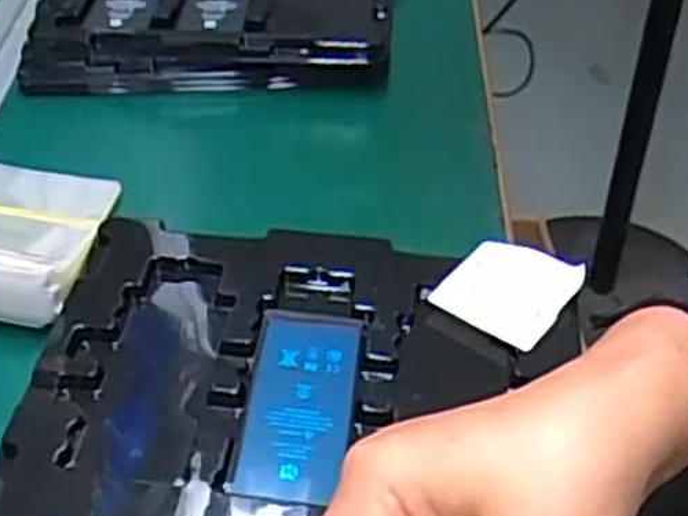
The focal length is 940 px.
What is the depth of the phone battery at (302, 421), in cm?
38.9
